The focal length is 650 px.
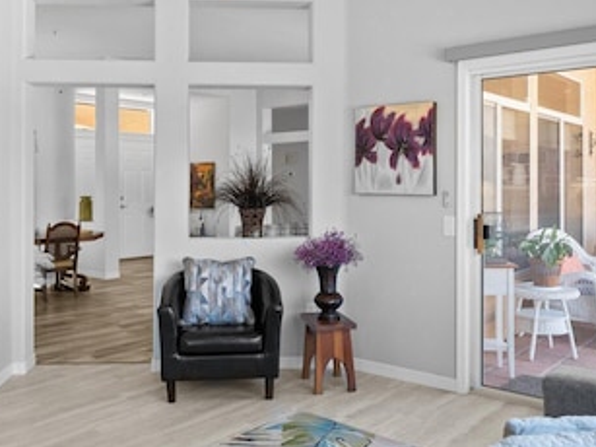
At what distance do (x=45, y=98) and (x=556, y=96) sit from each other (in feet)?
23.3

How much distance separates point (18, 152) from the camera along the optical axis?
4.58 m

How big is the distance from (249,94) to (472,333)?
4.12 metres

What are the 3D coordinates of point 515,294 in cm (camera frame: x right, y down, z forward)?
(140, 45, 430)

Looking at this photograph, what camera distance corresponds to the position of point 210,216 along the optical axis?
796 cm

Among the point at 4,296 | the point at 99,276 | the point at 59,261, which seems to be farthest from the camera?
the point at 99,276

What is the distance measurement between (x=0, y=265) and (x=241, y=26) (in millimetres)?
2669

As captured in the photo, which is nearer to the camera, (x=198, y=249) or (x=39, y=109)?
(x=198, y=249)

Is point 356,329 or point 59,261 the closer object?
point 356,329

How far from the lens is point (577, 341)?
4056 mm

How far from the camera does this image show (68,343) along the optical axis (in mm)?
5469

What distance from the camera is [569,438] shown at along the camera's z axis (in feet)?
4.13

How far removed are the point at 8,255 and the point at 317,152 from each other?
232cm

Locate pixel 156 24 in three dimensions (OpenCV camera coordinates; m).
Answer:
(-1.03, -1.44, 4.61)

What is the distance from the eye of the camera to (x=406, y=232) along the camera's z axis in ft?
14.9

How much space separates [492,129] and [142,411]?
2.83 metres

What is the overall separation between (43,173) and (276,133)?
458 cm

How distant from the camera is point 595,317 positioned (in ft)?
13.1

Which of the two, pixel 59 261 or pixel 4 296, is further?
pixel 59 261

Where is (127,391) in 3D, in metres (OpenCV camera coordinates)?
(-1.11, 1.08, 4.27)

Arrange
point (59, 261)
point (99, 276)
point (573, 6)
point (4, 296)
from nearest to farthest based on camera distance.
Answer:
point (573, 6)
point (4, 296)
point (59, 261)
point (99, 276)

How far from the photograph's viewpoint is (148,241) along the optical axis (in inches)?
434

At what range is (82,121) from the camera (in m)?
9.99
